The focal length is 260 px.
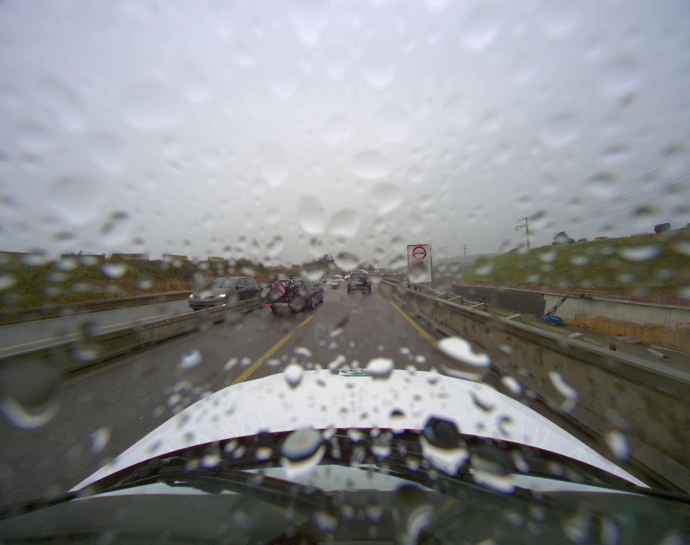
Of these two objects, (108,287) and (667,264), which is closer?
(108,287)

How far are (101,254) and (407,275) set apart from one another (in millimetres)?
29581

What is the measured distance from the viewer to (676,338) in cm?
3098

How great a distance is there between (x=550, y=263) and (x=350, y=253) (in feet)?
260

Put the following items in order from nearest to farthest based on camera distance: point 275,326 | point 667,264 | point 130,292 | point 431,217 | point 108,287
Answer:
point 275,326 → point 431,217 → point 108,287 → point 130,292 → point 667,264

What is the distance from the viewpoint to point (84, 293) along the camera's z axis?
17339 millimetres

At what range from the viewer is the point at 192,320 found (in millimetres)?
7282

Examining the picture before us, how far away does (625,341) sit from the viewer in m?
33.5

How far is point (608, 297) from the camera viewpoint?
4030 centimetres

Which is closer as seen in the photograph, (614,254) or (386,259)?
(386,259)

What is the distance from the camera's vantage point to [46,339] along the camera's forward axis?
654 centimetres

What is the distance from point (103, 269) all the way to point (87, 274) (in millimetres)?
1044

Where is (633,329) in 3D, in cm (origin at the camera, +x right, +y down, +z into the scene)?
(3991, 805, 3632)

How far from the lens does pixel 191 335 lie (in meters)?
6.61

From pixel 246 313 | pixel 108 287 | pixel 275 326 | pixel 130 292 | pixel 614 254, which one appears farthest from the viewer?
pixel 614 254

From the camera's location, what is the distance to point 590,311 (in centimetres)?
4435

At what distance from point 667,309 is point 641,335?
191 inches

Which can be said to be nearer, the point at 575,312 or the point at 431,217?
the point at 431,217

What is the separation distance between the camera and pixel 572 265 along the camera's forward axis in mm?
62944

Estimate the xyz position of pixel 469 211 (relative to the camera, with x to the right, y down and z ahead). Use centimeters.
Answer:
(585, -287, 1264)

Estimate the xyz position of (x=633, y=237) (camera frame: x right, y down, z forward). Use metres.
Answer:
(64.81, -7.53, 58.91)

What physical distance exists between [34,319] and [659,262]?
70017 millimetres

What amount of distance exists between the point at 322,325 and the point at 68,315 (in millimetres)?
10589
